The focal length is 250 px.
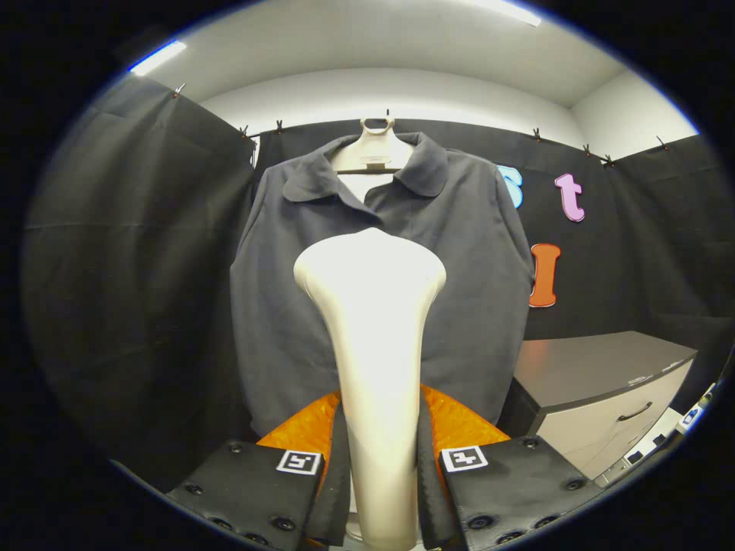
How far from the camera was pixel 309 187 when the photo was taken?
35.2 centimetres

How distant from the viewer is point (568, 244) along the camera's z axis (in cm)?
93.6

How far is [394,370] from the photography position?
0.11m

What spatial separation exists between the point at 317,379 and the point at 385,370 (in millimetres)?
271

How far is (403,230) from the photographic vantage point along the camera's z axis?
13.31 inches

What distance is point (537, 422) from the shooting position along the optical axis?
21.6 cm

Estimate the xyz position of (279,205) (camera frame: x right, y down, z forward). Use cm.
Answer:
(-13.9, -12.6, 36.3)

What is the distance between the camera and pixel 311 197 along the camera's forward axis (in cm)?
34.9

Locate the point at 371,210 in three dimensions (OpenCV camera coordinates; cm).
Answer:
(0.5, -10.2, 32.9)

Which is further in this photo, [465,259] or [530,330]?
[530,330]

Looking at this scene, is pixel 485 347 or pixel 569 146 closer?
pixel 485 347

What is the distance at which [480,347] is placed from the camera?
0.30 m

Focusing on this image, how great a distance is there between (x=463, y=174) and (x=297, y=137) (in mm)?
1150

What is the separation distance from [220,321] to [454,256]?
3.155 ft

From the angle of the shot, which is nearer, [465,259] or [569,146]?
[465,259]

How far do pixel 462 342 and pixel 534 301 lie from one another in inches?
35.84

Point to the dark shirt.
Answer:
(285, 306)

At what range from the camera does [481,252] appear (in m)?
0.32
